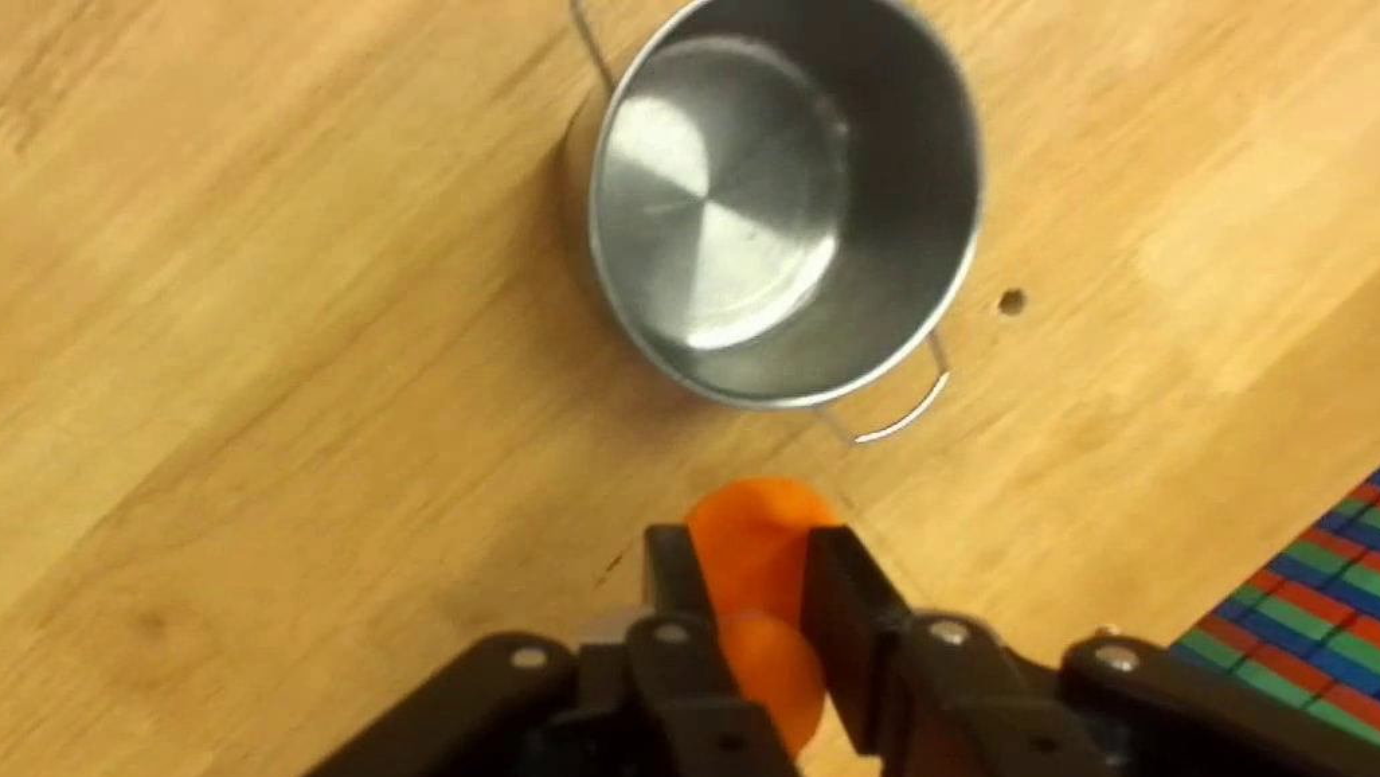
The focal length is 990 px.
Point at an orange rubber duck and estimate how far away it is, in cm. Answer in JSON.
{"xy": [769, 674], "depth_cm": 15.4}
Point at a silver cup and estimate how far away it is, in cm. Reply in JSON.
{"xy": [730, 200], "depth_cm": 28.6}
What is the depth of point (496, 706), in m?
0.110
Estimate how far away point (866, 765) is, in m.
0.359
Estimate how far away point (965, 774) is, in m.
0.098
